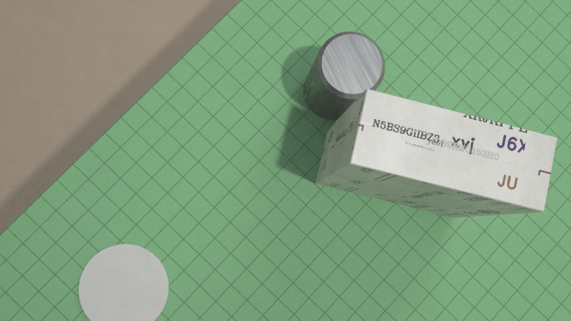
Pixel 384,196 sits deeper in the scene than the box @ 436,158, by 16 cm.
The scene depth at the coaster @ 123,285 is 67 cm.
Looking through the camera, the can @ 343,74 is about 59 cm away.
The vector from the box @ 436,158 to the can @ 343,74 has a length of 14 cm.
The camera is separated from pixel 455,217 by 70 cm.
From pixel 384,196 to the coaster @ 123,285 it is 29 cm.
Between pixel 366,190 and pixel 113,32, the nearer to the camera turns out to be pixel 366,190.
Pixel 252,101 sits 71 cm from the camera.
